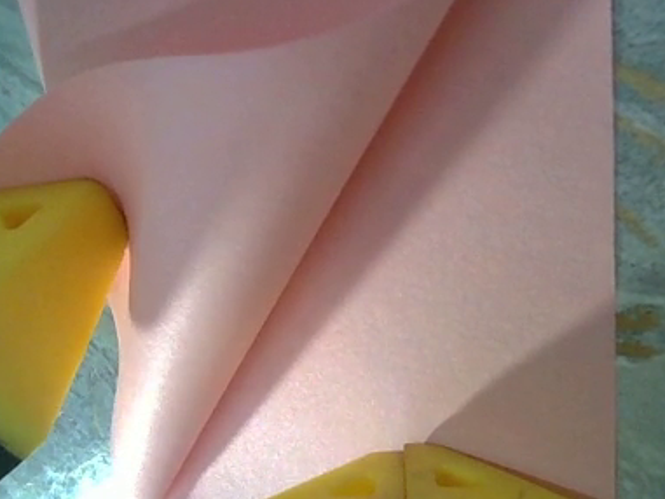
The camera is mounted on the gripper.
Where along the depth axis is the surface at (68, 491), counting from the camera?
20.4 centimetres
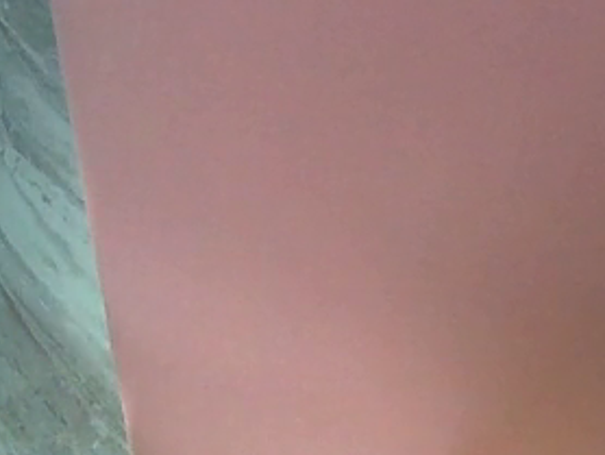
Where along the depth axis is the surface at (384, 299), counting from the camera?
9.2 centimetres
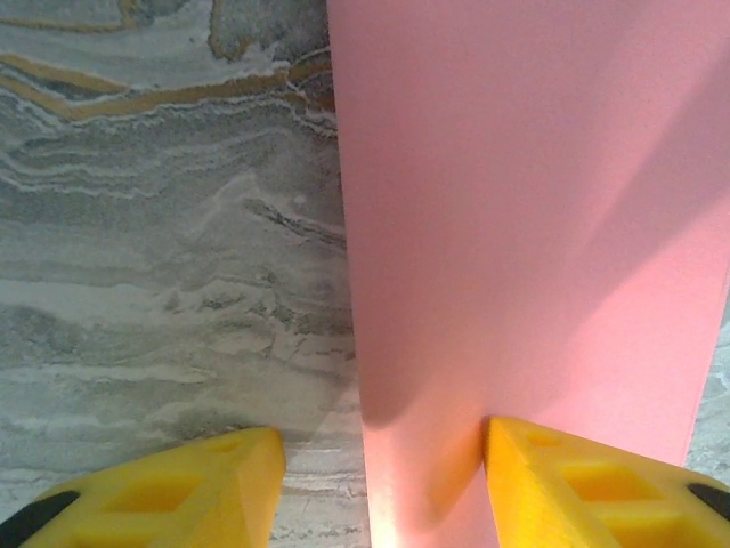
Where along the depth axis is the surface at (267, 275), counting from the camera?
7.9 centimetres
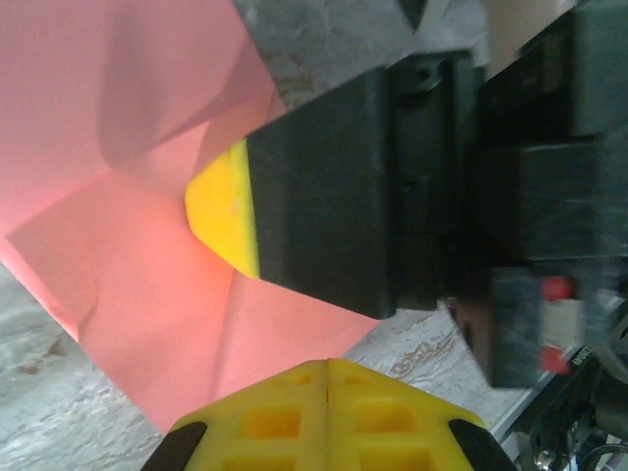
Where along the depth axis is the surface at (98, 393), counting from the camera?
11.7 centimetres
